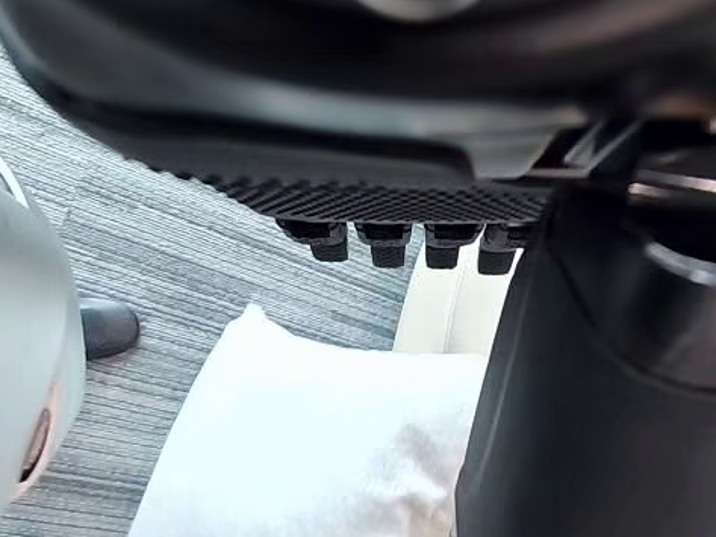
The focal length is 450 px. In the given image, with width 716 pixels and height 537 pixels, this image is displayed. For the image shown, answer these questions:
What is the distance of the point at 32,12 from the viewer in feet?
0.16

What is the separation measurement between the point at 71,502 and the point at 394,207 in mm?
629

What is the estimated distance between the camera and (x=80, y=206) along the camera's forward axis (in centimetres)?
59.7

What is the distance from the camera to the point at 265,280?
2.102 ft

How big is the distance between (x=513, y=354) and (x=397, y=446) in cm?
25.5

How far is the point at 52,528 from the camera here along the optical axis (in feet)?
1.72

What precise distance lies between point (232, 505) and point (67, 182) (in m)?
0.45

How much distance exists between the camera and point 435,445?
27.8 centimetres

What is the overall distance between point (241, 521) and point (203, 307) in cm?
33.2

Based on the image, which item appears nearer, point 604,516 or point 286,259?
point 604,516

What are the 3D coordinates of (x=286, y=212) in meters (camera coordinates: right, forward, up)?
(-0.013, 0.089, 0.010)

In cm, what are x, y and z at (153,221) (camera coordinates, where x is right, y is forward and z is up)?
(-24.9, 61.5, 5.4)

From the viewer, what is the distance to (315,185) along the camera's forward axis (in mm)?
72

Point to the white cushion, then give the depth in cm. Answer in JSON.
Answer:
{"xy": [303, 515], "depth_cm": 30.3}

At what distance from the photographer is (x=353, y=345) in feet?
2.17

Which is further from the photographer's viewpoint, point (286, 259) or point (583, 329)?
point (286, 259)

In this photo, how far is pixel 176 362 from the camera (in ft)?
1.94

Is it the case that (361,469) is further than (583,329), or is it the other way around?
(361,469)
